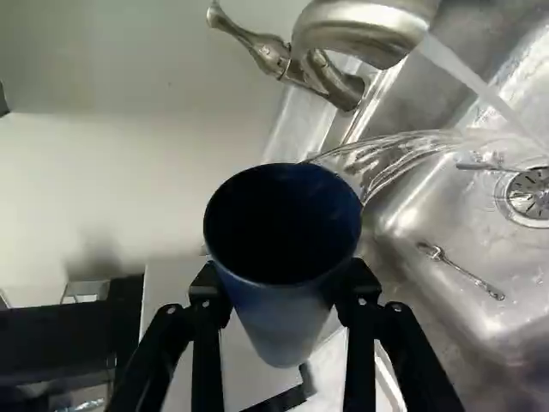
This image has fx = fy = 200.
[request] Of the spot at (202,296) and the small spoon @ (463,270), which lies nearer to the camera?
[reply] the spot at (202,296)
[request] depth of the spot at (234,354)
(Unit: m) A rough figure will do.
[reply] 0.41 m
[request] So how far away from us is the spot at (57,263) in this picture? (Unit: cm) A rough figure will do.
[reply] 49 cm
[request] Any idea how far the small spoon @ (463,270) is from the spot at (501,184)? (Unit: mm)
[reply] 169 mm
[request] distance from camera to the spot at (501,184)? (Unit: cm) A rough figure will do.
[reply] 35 cm
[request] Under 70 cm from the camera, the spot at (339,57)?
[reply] yes
